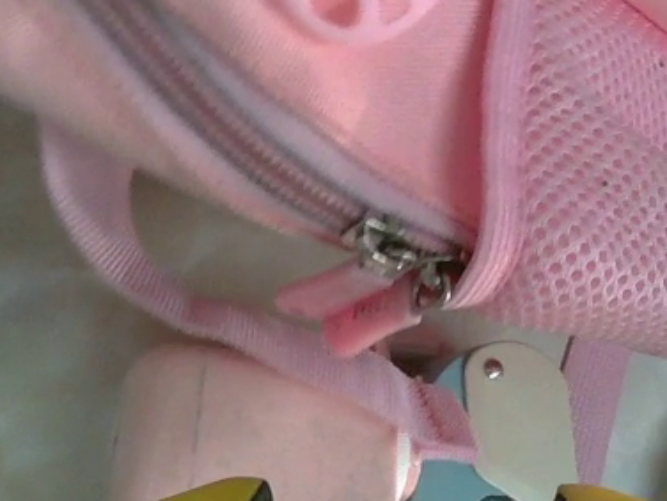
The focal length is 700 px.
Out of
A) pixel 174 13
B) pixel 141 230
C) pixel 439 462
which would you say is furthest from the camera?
pixel 141 230

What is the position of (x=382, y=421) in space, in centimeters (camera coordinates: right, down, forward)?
(1.2, 4.2, 17.0)

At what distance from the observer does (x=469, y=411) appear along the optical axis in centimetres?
19.5

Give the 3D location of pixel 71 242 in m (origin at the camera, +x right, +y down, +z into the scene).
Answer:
(-0.075, -0.002, 0.211)

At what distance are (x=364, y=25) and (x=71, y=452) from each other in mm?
147

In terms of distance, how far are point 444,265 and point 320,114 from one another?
1.38 inches

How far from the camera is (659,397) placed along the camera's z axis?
270mm

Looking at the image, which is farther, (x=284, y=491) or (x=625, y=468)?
(x=625, y=468)

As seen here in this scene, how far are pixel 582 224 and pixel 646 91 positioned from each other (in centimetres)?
4.4

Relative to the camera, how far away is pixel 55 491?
0.627 feet

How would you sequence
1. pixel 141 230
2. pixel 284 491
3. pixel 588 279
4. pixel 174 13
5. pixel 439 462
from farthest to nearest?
pixel 141 230, pixel 439 462, pixel 284 491, pixel 588 279, pixel 174 13

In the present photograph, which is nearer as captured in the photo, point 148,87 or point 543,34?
point 148,87

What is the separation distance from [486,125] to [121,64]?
0.06 m

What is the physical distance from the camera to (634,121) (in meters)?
0.14

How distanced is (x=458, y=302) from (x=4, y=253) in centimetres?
13.9

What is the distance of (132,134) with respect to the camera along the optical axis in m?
0.11

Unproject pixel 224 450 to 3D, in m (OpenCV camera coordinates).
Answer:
(-0.024, 0.044, 0.155)

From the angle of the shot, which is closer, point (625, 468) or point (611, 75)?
point (611, 75)

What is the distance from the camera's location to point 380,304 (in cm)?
13.1

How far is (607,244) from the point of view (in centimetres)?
12.4

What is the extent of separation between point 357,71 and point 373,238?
0.091 feet

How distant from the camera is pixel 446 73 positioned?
12.3cm

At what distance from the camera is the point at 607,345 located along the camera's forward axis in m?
0.27
